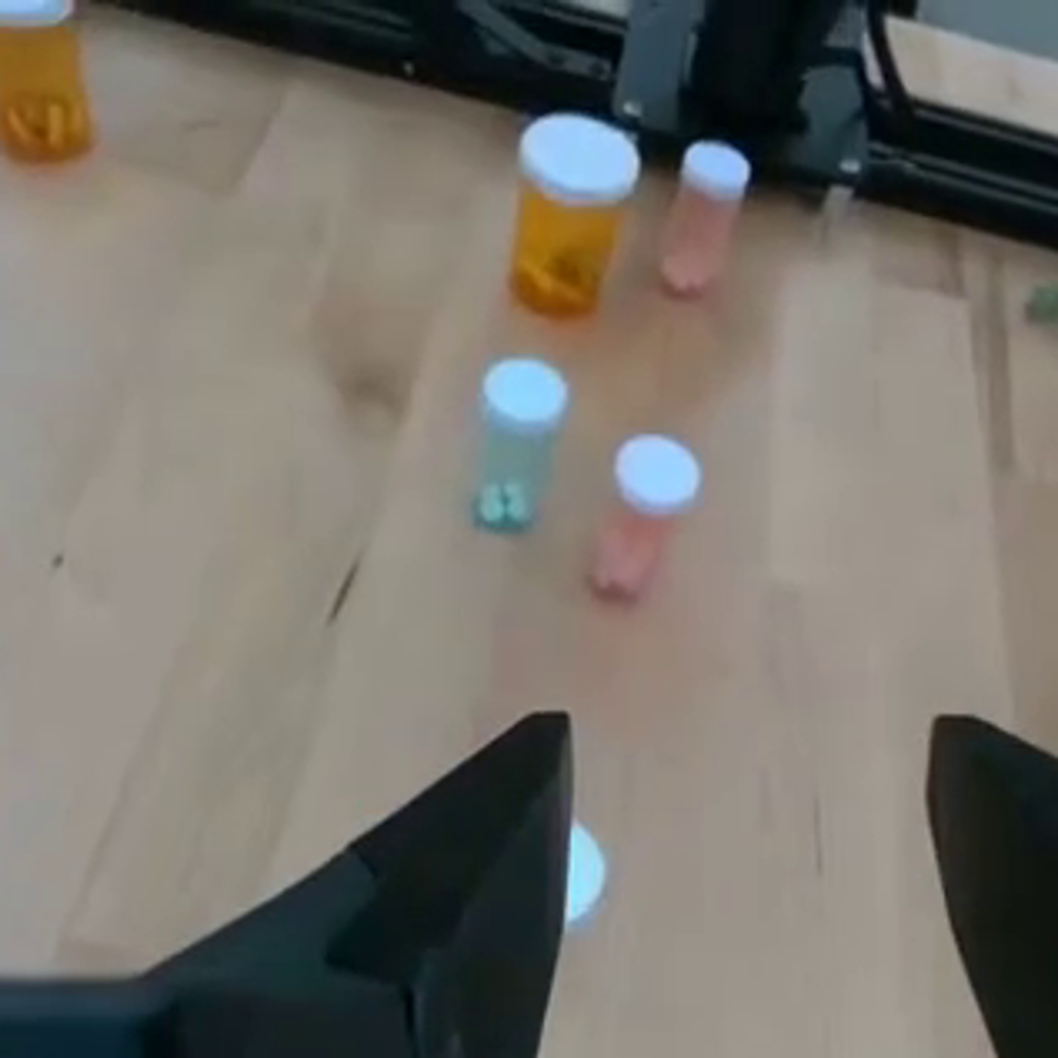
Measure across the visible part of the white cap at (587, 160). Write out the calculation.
True span ≈ 4.5 cm
Opposite edges: (522, 160), (639, 160)
Span in pixels = 639 − 522 = 117 px
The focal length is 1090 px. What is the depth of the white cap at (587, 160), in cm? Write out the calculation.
Depth = focal length × true span ÷ span in pixels = 1090 × 4.5 ÷ 117 = 41.9 cm
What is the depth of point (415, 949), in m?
0.062
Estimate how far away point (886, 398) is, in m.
0.468
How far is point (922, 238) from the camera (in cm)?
53.9
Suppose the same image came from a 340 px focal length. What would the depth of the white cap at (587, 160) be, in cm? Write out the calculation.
Depth = focal length × true span ÷ span in pixels = 340 × 4.5 ÷ 117 = 13.1 cm
